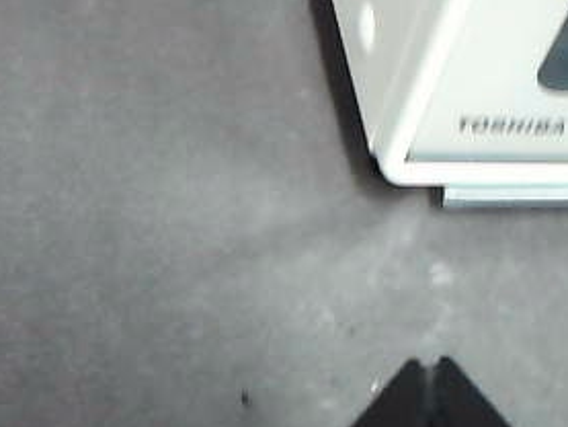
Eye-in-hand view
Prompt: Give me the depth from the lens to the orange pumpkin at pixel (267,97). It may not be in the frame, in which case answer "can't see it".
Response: can't see it

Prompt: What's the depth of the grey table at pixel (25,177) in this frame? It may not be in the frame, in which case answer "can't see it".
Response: 32.9 cm.

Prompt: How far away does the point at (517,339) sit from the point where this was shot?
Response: 32.1 cm.

